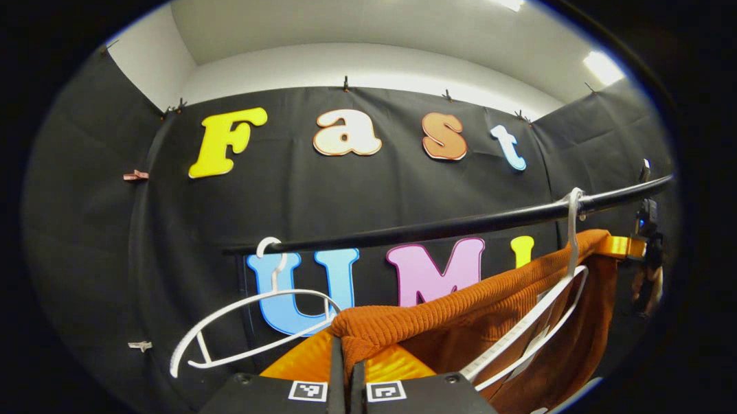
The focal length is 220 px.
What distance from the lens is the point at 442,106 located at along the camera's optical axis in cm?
88.8

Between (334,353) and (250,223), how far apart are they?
0.60m

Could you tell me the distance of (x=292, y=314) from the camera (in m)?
0.50

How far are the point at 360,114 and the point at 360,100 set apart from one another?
10.0 centimetres

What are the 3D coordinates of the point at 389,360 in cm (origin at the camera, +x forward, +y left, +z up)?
(8.6, -1.3, -8.7)

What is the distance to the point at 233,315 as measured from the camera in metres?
0.49

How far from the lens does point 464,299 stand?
0.12m

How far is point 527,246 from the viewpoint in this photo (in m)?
0.73

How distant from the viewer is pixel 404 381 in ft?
0.19

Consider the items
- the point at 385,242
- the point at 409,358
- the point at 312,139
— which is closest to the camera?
the point at 409,358

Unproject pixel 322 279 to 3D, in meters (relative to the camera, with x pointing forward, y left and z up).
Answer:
(0.559, 0.124, -0.225)

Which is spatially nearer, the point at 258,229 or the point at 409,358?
the point at 409,358

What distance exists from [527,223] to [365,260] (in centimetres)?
49.2

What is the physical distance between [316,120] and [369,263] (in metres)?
0.60

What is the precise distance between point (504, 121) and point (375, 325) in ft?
4.20

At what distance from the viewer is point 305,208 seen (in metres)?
0.63

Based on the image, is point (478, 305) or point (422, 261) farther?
point (422, 261)

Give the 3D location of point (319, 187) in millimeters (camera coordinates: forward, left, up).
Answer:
(656, 148, 68)

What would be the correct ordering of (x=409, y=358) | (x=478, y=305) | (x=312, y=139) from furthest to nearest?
(x=312, y=139) → (x=478, y=305) → (x=409, y=358)

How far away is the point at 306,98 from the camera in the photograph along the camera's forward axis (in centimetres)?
77.5

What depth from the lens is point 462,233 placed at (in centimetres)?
18.5

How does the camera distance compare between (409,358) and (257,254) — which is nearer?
(409,358)

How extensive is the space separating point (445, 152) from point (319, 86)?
61.6cm
